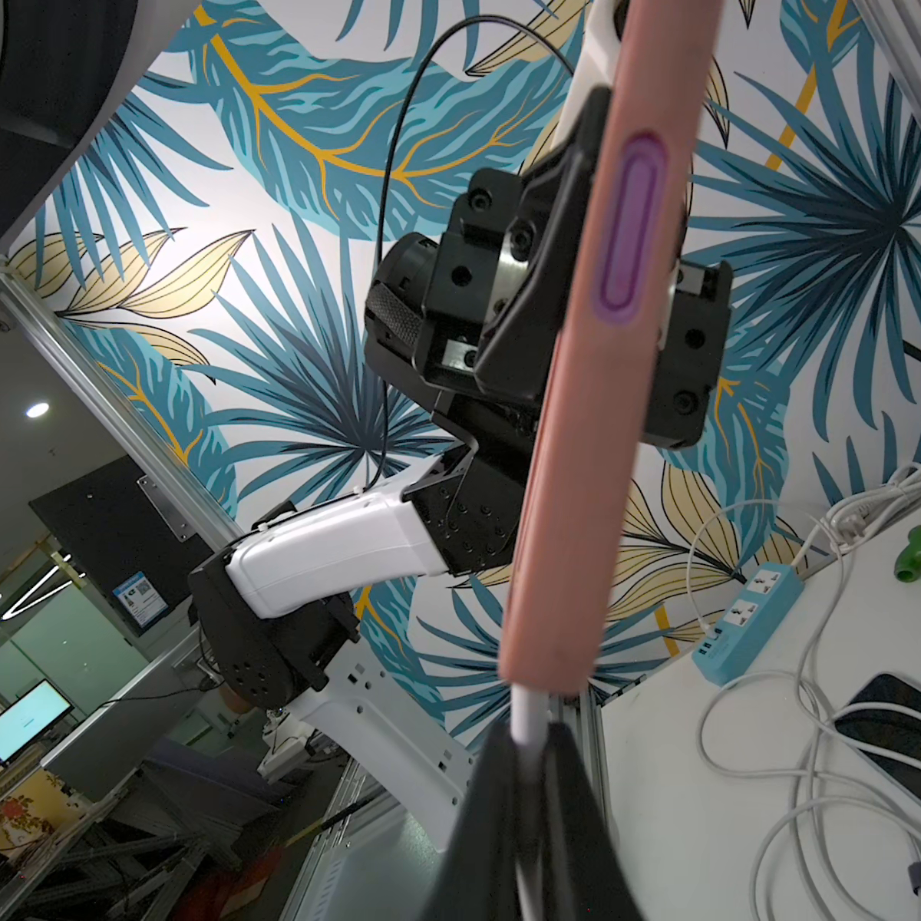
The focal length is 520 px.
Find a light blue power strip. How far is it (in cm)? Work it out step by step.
Position in the image: (724, 654)
Endpoints: (706, 677), (792, 569)
Apparent size = sqrt((792 - 706)**2 + (677 - 569)**2) = 138 px
True size ~ 16.3 cm
Distance = focal length * true size / apparent size = 520 * 16.3 / 138 = 61.4 cm
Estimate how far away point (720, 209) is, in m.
0.61
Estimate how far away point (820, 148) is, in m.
0.59
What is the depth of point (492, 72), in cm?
58.9
